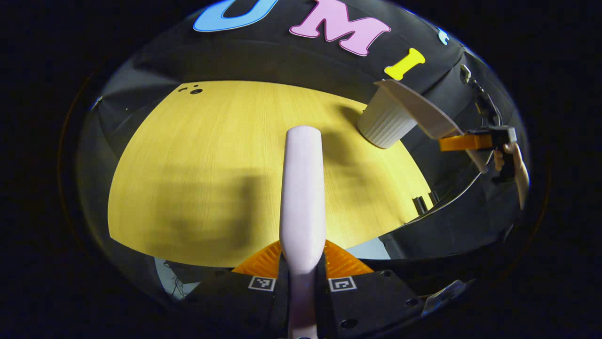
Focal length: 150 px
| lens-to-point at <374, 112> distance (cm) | 45.3 |
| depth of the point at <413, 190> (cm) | 46.4 |
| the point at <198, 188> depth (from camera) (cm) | 24.8 |
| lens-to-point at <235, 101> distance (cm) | 44.1 |
